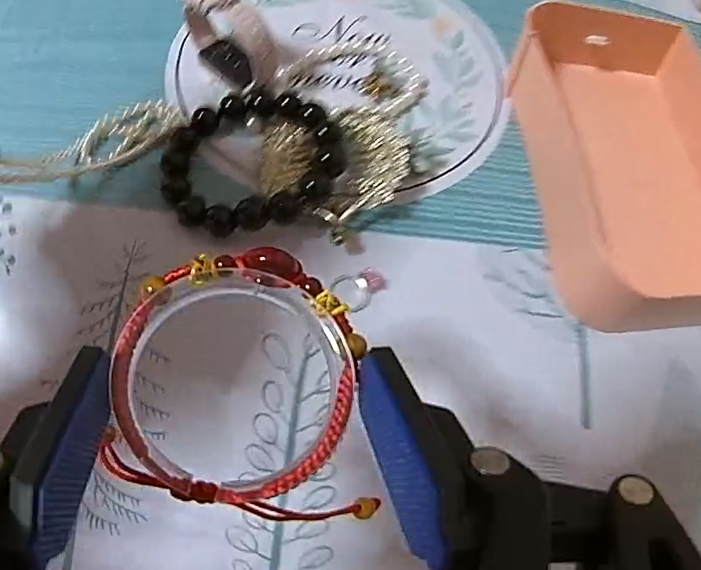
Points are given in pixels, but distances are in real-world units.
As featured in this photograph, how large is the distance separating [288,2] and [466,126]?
0.144 metres

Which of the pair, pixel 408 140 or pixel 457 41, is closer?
pixel 408 140

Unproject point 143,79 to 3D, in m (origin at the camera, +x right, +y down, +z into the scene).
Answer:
(-0.119, -0.120, 0.275)

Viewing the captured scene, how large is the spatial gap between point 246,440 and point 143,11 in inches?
10.97

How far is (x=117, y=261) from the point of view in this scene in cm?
23.1

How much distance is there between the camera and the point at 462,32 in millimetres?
308

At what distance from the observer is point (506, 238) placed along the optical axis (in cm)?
25.3

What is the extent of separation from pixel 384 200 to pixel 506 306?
7.5 centimetres

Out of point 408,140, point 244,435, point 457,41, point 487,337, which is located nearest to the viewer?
point 244,435

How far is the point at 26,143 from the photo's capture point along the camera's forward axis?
0.252m

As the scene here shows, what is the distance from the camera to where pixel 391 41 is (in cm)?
29.9

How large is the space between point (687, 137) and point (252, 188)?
0.275 m

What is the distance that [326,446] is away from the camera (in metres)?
0.124

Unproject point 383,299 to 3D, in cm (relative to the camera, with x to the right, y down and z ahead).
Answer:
(1.5, 0.7, 23.6)

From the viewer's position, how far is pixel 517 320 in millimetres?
237

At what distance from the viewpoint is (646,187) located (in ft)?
0.886

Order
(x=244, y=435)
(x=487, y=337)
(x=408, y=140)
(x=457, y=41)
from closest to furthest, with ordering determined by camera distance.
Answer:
1. (x=244, y=435)
2. (x=487, y=337)
3. (x=408, y=140)
4. (x=457, y=41)

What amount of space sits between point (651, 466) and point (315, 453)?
7.33 inches

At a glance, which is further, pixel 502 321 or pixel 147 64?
pixel 147 64

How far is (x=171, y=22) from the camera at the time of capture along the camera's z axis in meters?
0.295

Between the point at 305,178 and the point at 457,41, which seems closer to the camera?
the point at 305,178

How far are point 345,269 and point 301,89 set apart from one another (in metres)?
0.111

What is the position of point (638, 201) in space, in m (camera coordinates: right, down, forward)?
(0.165, -0.040, 0.265)
